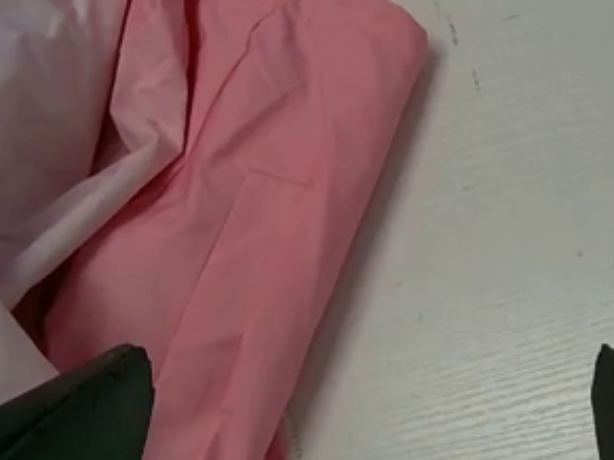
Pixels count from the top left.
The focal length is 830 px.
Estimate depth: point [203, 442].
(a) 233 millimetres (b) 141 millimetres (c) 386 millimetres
(c)
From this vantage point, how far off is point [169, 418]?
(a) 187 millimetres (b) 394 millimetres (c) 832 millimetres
(b)
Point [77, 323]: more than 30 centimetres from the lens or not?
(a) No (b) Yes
(b)
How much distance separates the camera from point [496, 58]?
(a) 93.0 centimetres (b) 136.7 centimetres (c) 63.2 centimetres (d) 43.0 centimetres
(d)
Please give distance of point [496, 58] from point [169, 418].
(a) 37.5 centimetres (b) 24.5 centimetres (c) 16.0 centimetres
(b)
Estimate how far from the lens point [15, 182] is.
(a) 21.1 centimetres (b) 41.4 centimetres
(b)
